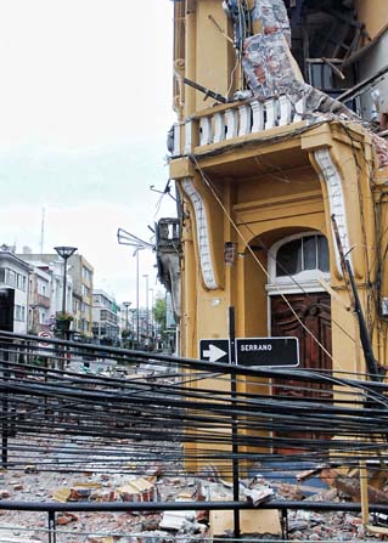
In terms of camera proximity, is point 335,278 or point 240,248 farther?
point 240,248

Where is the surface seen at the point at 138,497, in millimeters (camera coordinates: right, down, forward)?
(-759, 3091, 9072)

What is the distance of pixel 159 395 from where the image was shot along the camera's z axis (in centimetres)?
325

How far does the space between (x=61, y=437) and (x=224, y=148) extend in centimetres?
780

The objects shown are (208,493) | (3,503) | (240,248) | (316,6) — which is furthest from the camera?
(316,6)

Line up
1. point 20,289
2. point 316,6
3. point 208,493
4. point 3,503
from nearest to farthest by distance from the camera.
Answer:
point 3,503 < point 208,493 < point 316,6 < point 20,289

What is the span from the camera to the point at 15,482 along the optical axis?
1121cm

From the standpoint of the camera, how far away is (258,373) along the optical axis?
299 centimetres

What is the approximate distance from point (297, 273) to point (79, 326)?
6741 cm

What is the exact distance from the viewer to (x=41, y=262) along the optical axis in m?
79.6

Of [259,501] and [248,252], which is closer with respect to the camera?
[259,501]

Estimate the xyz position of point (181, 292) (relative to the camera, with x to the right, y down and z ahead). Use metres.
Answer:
(-0.24, 0.41, 13.15)

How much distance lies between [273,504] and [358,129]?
6.66m

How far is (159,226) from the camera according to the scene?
16355 mm

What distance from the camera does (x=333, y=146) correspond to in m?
9.72

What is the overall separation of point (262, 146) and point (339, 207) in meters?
1.66

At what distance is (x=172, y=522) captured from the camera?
7.61 meters

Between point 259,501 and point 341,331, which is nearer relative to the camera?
point 259,501

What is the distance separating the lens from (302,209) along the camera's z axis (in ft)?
36.4

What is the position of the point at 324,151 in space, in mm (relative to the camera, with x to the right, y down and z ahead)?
(1967, -1820, 9787)

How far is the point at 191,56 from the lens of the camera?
12952mm

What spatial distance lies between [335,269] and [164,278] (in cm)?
1202

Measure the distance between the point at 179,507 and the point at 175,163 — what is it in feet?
24.6
